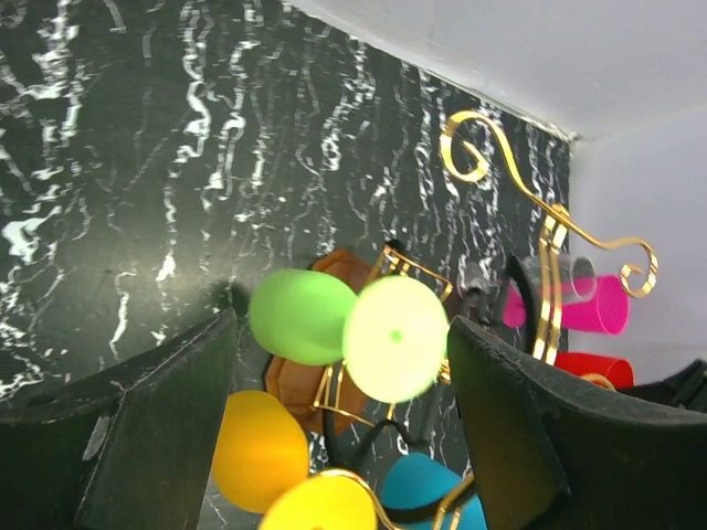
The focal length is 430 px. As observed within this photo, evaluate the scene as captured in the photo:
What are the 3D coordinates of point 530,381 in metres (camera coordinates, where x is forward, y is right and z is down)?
(0.085, 0.037, 0.023)

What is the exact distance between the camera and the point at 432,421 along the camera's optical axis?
0.603 m

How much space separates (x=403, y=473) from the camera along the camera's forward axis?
449 mm

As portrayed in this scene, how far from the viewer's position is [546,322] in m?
0.299

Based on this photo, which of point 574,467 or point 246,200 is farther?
point 246,200

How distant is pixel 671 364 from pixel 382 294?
26.80 inches

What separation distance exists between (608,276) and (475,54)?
38.0 cm

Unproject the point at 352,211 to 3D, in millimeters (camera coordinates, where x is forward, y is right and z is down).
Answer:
(571, 10, -74)

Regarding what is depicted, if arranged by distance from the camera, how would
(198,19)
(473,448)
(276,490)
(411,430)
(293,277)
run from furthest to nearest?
(411,430)
(198,19)
(293,277)
(276,490)
(473,448)

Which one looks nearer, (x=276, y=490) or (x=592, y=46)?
(x=276, y=490)

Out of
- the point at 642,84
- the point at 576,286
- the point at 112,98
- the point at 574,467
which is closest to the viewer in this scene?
the point at 574,467

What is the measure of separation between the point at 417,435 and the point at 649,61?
0.653 meters

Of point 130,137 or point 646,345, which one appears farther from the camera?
point 646,345

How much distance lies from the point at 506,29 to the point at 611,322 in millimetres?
434

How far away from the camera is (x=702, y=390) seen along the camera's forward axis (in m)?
0.420

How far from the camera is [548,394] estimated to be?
0.255 feet

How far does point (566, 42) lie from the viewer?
0.619 m

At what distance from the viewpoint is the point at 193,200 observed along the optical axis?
1.522 feet

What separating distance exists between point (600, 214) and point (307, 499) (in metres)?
0.823

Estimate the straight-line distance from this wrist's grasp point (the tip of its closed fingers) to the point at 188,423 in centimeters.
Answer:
6.1

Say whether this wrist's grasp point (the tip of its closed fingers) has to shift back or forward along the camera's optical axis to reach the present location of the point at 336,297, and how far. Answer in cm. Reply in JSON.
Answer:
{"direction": "forward", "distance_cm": 17.3}

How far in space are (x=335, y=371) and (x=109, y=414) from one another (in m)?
0.447

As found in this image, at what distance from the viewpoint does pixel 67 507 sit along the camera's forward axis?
0.064 metres

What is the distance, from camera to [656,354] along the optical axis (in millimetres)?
708

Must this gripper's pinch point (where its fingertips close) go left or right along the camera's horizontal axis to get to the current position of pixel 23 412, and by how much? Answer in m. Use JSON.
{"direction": "left", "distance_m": 0.045}

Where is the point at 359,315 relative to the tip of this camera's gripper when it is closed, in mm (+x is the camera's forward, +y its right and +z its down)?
(97, 10, 8)

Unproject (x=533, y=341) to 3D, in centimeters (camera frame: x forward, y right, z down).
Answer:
(29.6, 12.9, 5.1)
